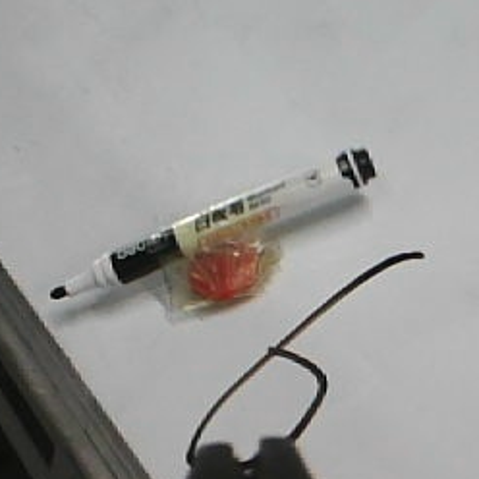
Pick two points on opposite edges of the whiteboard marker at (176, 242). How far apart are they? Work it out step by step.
True size ~ 14.4 cm
Edges: (50, 294), (371, 162)
Apparent size = sqrt((371 - 50)**2 + (294 - 162)**2) = 347 px
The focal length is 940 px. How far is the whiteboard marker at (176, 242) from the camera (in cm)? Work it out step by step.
Distance from the camera = focal length * true size / apparent size = 940 * 14.4 / 347 = 39.0 cm
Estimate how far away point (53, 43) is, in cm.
49.6
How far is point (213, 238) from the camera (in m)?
0.370
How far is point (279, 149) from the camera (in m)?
0.407
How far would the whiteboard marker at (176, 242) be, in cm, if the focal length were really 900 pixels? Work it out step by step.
Distance from the camera = focal length * true size / apparent size = 900 * 14.4 / 347 = 37.3 cm
